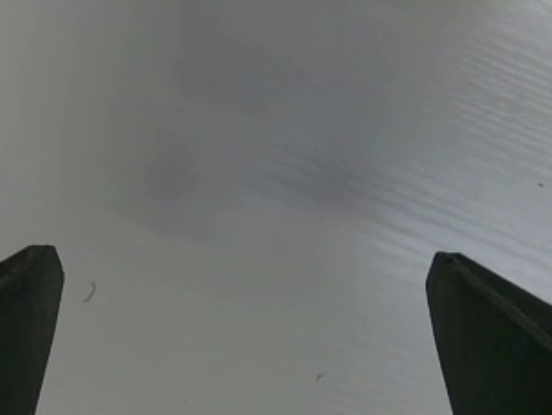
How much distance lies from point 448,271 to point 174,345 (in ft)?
0.516

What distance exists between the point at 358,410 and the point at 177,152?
0.388ft

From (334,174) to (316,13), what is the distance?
52 millimetres

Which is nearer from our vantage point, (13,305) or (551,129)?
(13,305)

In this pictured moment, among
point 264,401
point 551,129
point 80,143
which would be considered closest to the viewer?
point 551,129

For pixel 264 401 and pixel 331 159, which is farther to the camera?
pixel 264 401

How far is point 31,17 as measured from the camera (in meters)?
0.222

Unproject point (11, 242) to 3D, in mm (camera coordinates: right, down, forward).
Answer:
(-99, 13, 264)

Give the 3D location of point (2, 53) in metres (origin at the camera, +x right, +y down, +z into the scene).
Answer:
(-0.091, -0.051, 0.230)

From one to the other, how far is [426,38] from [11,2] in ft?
0.429

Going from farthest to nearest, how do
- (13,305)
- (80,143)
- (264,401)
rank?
1. (264,401)
2. (80,143)
3. (13,305)

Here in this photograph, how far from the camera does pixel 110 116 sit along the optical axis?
0.233 m

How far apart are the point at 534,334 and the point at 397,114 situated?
0.416ft

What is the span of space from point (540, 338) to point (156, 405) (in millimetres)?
216

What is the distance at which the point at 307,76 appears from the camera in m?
0.216

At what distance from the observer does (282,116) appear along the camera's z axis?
0.732 feet

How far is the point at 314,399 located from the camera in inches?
10.67

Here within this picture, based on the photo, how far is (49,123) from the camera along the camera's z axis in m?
0.238

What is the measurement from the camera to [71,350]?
28.2 cm

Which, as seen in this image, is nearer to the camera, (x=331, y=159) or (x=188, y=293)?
(x=331, y=159)

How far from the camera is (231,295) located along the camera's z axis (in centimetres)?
25.6

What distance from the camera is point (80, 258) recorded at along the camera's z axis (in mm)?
261

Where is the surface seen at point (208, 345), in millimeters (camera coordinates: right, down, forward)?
(-26, 51, 268)
